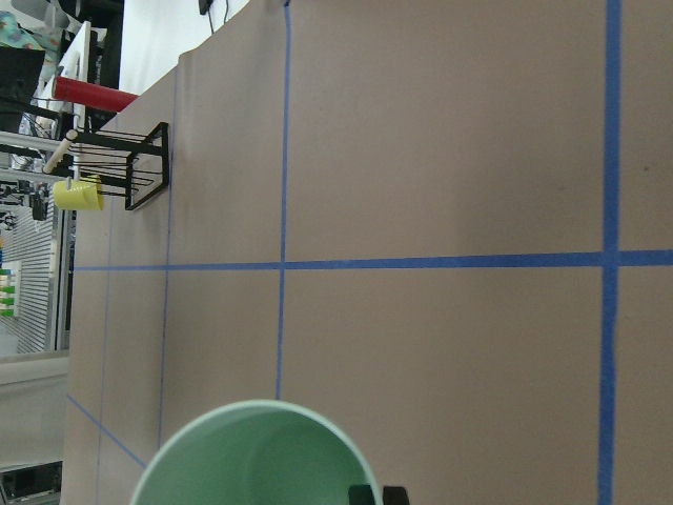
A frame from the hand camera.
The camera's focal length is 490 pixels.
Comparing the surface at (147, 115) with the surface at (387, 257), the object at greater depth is the surface at (147, 115).
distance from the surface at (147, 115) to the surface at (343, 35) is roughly 26.3 inches
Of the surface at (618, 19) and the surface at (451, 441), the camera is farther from the surface at (451, 441).
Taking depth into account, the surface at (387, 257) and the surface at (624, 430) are 9.5 inches apart.
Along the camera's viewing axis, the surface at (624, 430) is 12.2 inches out.
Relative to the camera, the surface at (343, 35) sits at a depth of 21.7 inches.
